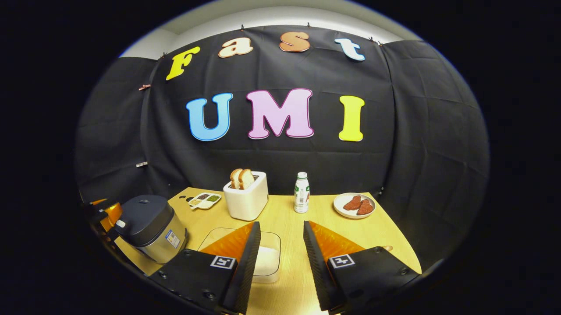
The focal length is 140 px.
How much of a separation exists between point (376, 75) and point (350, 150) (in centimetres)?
69.9

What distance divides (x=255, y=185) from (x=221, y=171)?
385 mm

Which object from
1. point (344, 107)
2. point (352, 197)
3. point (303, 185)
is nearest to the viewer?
point (303, 185)

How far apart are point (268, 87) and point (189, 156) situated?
2.290 feet

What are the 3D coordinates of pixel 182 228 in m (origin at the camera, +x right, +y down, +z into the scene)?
(-0.337, 0.262, 0.334)

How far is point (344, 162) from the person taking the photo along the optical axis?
802 millimetres

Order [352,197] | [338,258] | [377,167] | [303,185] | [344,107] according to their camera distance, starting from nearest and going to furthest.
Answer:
[338,258] < [303,185] < [352,197] < [344,107] < [377,167]

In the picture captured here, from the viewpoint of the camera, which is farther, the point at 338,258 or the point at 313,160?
the point at 313,160

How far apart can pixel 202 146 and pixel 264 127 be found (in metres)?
0.42

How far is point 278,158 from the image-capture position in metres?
0.80

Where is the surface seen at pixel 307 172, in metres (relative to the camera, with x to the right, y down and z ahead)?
(0.159, 0.080, 0.820)

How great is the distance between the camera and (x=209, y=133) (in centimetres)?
76.1

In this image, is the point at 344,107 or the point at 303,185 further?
the point at 344,107

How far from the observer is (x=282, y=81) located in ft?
2.26

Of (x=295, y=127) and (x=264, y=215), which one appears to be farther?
(x=295, y=127)

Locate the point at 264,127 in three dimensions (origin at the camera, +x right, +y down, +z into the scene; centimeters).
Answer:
(-9.4, -20.7, 76.0)

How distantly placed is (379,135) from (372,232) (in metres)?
0.70

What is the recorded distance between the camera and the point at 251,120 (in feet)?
2.45

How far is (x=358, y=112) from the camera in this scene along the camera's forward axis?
0.72m

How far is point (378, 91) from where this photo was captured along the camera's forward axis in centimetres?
67.6

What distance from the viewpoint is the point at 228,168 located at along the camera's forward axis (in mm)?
818

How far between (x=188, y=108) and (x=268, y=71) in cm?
57.2

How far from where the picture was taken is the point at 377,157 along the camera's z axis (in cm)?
79.0
